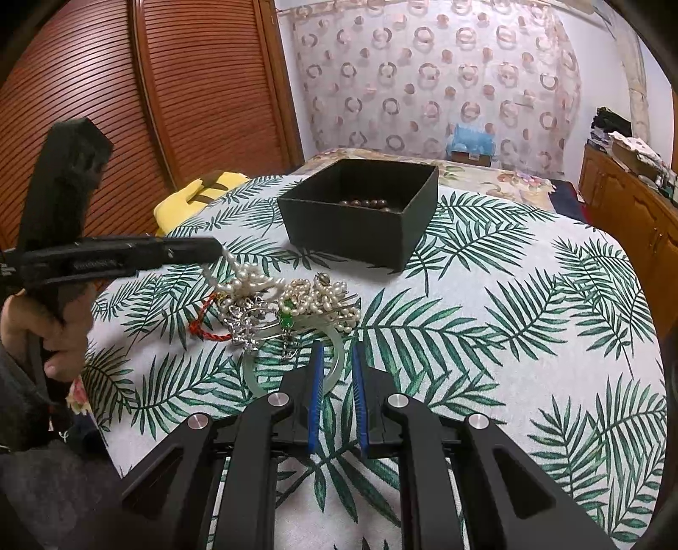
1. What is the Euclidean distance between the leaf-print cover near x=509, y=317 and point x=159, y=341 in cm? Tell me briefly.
About 30.2 centimeters, straight-line.
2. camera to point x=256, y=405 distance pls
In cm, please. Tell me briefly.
Roughly 7.2 centimeters.
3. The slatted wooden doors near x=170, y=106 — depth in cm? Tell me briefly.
Depth: 64.2 centimeters.
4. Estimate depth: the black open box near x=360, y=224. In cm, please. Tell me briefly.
Depth: 20.9 centimeters.
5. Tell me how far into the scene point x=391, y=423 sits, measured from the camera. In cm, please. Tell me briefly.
Depth: 7.1 centimeters.
